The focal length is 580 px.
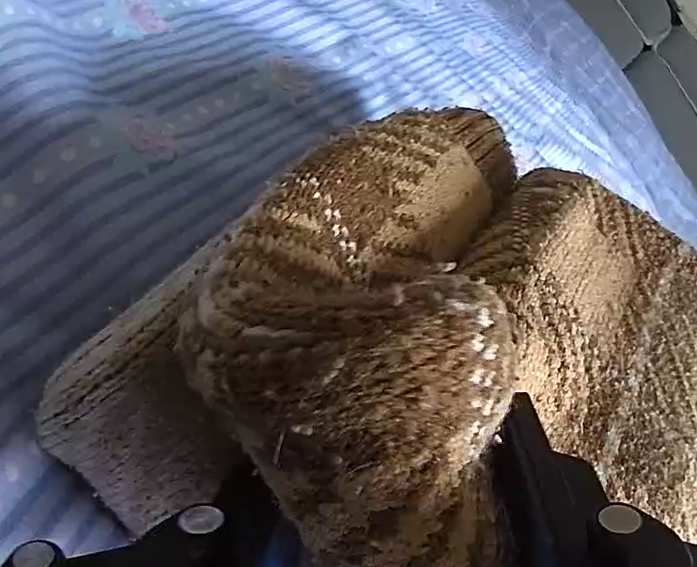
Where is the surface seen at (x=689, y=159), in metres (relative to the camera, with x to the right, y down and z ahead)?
(1.060, -0.381, 1.545)

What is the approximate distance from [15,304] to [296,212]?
0.234 feet

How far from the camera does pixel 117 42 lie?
17.7cm

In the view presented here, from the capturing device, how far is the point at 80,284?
13.3 centimetres

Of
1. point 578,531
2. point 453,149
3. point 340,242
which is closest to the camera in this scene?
point 578,531

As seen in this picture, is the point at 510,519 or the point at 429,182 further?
the point at 429,182

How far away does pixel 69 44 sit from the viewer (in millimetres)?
160

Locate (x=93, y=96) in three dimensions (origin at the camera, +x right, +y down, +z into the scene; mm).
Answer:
(-80, -56, 158)

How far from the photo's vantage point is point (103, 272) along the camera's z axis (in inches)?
5.49

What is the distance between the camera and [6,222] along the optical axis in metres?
0.12

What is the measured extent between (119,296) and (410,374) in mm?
87

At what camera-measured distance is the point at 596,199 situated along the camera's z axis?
0.22 meters

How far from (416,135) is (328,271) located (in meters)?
0.08

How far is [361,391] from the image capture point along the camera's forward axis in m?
0.08

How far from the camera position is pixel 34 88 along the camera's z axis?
0.14 metres

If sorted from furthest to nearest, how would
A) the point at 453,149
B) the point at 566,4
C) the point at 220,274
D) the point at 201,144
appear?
the point at 566,4 → the point at 453,149 → the point at 201,144 → the point at 220,274

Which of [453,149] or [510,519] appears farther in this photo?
[453,149]

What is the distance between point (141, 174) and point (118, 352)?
69 millimetres

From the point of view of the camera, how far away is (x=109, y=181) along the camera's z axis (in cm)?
15.1

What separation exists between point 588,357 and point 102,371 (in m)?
0.14

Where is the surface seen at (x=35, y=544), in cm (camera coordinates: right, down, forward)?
(-4.6, 3.8, 6.8)

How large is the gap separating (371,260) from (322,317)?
59 mm
